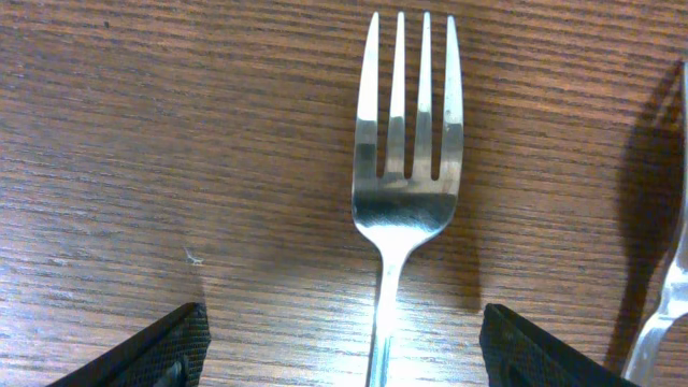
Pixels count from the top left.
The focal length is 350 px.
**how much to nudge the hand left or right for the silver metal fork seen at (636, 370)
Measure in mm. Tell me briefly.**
92 mm to the right to line up with the silver metal fork seen at (636, 370).

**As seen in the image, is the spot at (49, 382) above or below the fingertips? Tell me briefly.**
In the image, the spot at (49, 382) is below the fingertips.

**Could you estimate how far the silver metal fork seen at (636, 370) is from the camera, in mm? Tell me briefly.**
Its depth is about 108 mm.

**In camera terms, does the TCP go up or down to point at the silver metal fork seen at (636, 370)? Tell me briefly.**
I'd say down.

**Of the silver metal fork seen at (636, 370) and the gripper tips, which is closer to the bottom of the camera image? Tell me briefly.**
The silver metal fork seen at (636, 370) is closer to the bottom edge than the gripper tips.

